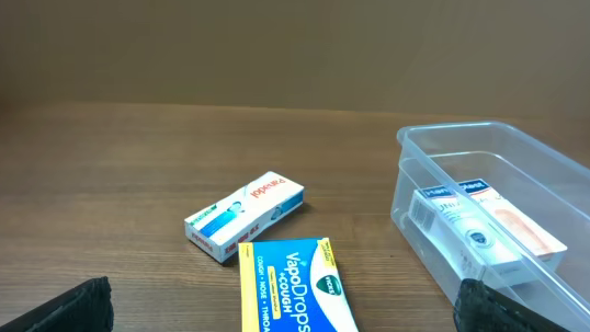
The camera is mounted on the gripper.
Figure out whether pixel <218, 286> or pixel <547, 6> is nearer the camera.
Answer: pixel <218, 286>
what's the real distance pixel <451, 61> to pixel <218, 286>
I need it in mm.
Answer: 510
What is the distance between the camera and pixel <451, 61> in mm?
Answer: 588
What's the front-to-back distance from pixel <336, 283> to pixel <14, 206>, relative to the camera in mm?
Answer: 95
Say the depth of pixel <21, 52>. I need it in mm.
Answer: 553
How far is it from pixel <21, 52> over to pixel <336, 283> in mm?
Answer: 610
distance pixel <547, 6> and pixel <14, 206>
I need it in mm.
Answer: 759
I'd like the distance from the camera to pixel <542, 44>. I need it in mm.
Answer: 578
